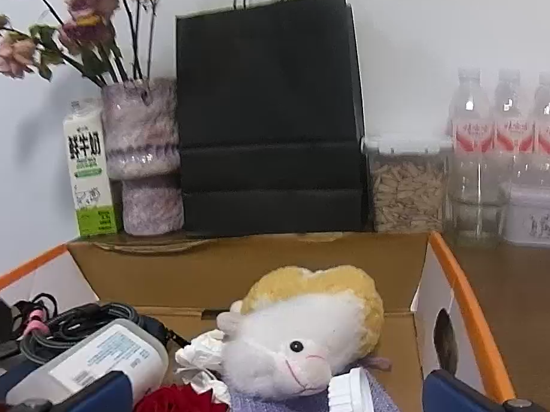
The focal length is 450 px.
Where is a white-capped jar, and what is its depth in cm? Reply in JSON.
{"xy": [408, 192], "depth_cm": 56.3}
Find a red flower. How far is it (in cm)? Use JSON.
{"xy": [180, 410], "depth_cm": 20.7}
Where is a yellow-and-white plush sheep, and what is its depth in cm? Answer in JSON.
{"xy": [308, 323], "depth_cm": 24.0}
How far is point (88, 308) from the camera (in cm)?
32.0
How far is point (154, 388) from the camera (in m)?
0.218
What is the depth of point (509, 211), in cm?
51.4
